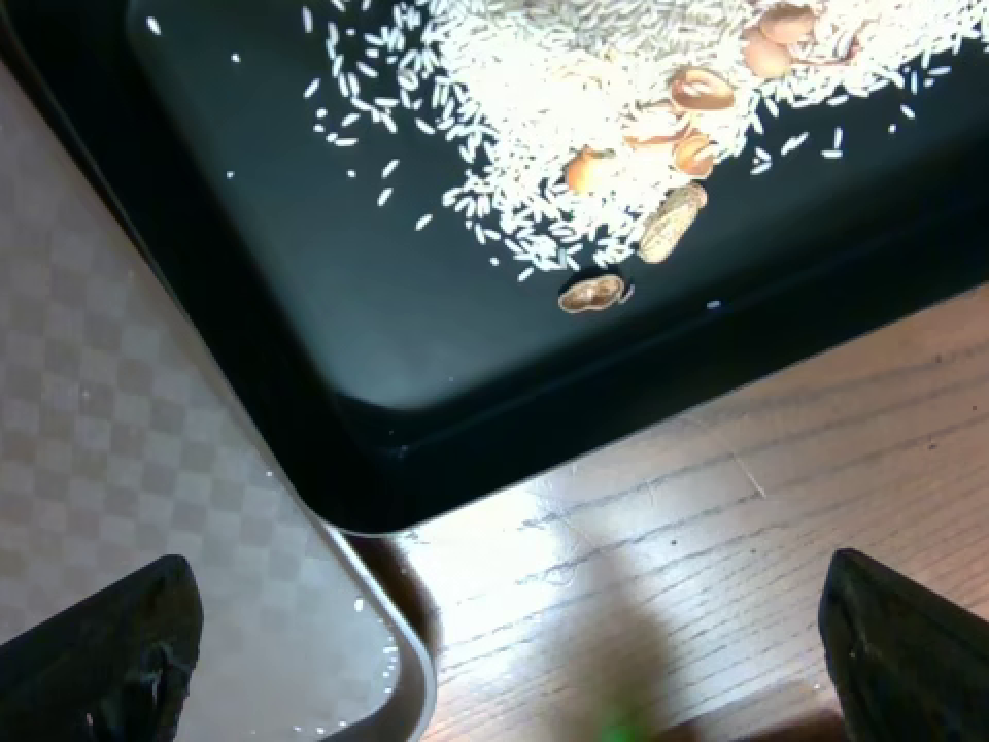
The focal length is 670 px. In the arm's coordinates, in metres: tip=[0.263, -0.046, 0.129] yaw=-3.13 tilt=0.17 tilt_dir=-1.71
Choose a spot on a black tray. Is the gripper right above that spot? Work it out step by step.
Black tray: pixel (427, 388)
Spot straight below the gripper: (487, 364)
Error right in the picture ~ -0.021 m
Error up in the picture ~ -0.009 m
Picture right, in the arm's axes = (cos(yaw), sin(yaw)) = (cos(-3.13), sin(-3.13)) = (-1.000, -0.012)
Picture up, in the arm's axes = (-sin(yaw), cos(yaw)) = (0.012, -1.000)
Move = error right * picture right + error up * picture up = -0.021 * (-1.000, -0.012) + (-0.009) * (0.012, -1.000) = (0.021, 0.009) m
Goal = tip + move = (0.263, -0.046) + (0.021, 0.009) = (0.284, -0.037) m
Length of the move = sqrt(0.021**2 + 0.009**2) = 0.023 m
Lined up (within 0.02 m)? 0.023 >= 0.02, so no
